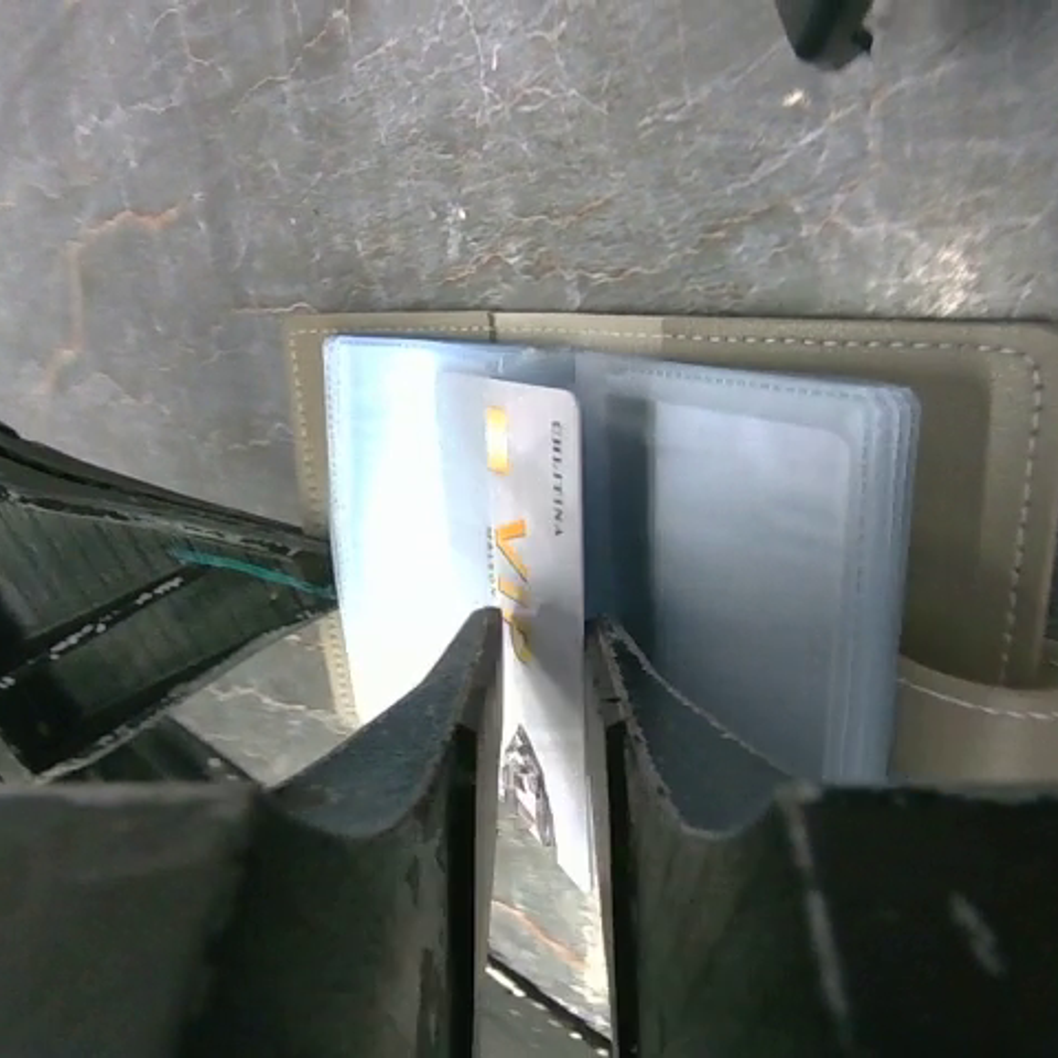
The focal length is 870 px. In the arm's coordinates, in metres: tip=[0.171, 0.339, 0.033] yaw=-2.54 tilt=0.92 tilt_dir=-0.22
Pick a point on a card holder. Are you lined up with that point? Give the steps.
Card holder: at (995, 704)
Going straight down, the gripper lands at: (541, 634)
Error right in the image ≈ 0.071 m
Error up in the image ≈ 0.008 m (measured parallel to the ground, though from here the point appears below the landing spot)
Image right, in the arm's axes = (cos(yaw), sin(yaw)) = (cos(-2.54), sin(-2.54)) = (-0.824, -0.566)
Image up, in the arm's axes = (-sin(yaw), cos(yaw)) = (0.566, -0.824)
Move = error right × image right + error up × image up = 0.071 × (-0.824, -0.566) + 0.008 × (0.566, -0.824) = (-0.054, -0.047) m
Target = tip + move = (0.171, 0.339) + (-0.054, -0.047) = (0.117, 0.292) m
Length of the move = √((-0.054)² + (-0.047)²) = 0.072 m
Lined up (within 0.02 m)? 0.072 ≥ 0.02, so no
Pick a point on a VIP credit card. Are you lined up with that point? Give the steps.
VIP credit card: at (521, 428)
Going straight down, the gripper lands at: (541, 634)
Error right in the image ≈ -0.003 m
Error up in the image ≈ 0.035 m
Image right, in the arm's axes = (cos(yaw), sin(yaw)) = (cos(-2.54), sin(-2.54)) = (-0.824, -0.566)
Image up, in the arm's axes = (-sin(yaw), cos(yaw)) = (0.566, -0.824)
Move = error right × image right + error up × image up = -0.003 × (-0.824, -0.566) + 0.035 × (0.566, -0.824) = (0.022, -0.027) m
Target = tip + move = (0.171, 0.339) + (0.022, -0.027) = (0.193, 0.312) m
Length of the move = √(0.022² + (-0.027)²) = 0.035 m
Lined up (within 0.02 m)? 0.035 ≥ 0.02, so no
